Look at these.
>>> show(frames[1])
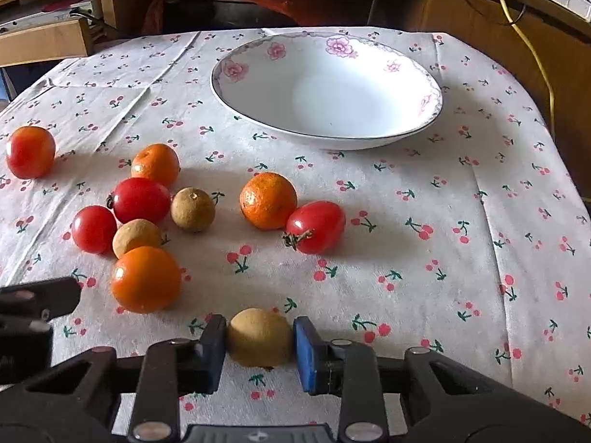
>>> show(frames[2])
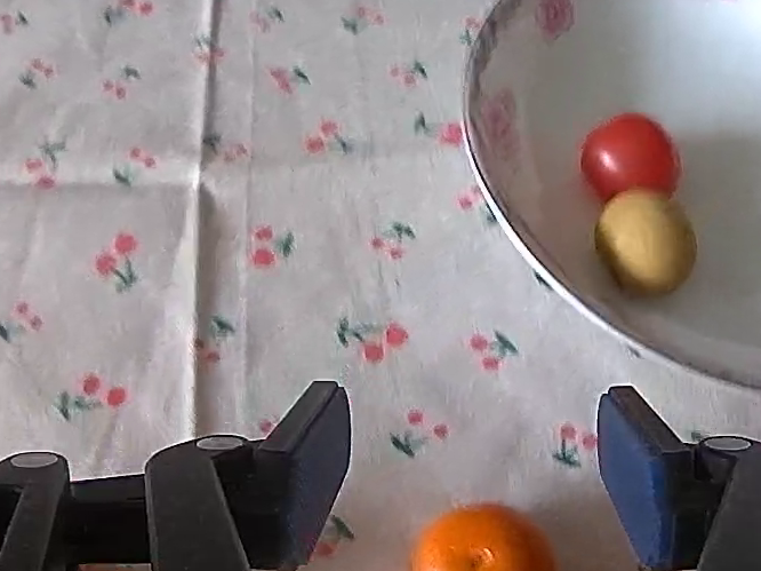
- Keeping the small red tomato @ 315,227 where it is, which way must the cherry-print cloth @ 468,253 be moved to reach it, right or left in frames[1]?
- Left.
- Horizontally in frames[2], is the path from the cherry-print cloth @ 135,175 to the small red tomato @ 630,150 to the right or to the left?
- Right.
